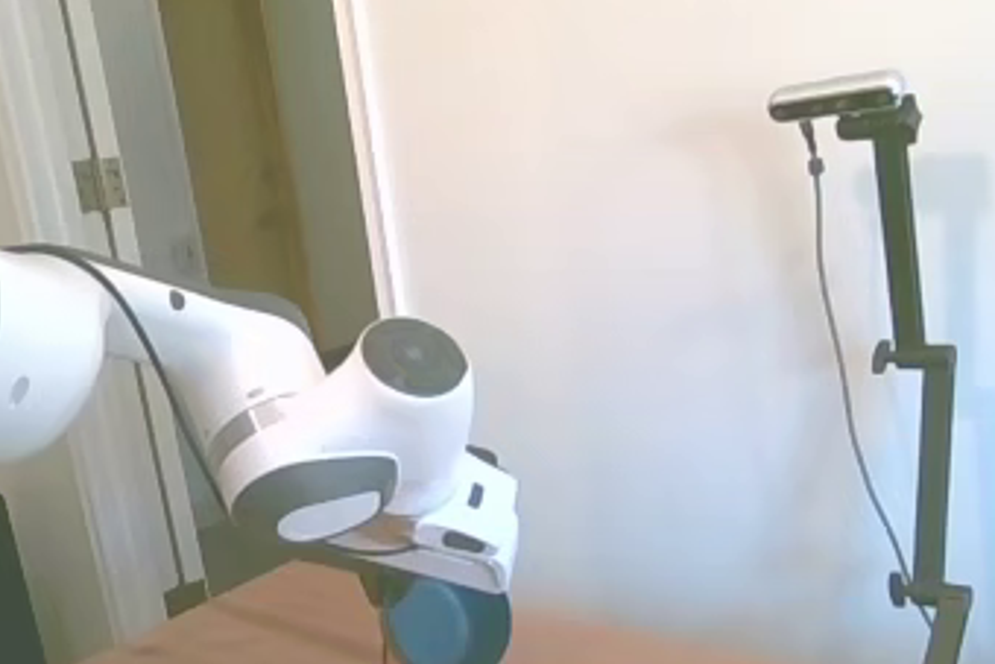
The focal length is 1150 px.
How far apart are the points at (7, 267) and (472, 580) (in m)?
0.468
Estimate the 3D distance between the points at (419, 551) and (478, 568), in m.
0.047
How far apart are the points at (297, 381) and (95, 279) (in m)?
0.154
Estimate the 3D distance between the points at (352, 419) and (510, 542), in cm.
20.8
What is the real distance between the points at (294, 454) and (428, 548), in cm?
20.7
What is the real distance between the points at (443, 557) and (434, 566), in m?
0.017
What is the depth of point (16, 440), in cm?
55.5
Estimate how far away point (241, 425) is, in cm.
72.6
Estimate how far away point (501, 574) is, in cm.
88.2
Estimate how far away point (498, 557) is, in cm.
85.9
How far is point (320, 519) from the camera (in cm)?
74.0
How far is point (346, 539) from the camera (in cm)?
90.7
